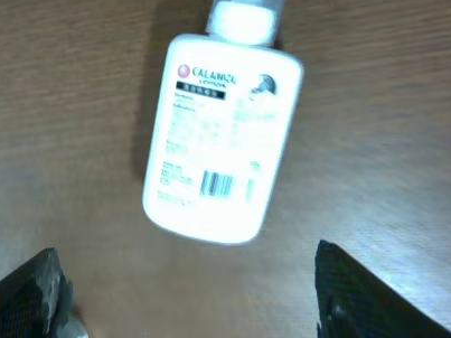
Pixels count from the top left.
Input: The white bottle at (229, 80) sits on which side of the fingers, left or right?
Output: right
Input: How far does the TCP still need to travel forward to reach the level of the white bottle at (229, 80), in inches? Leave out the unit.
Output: 3.3
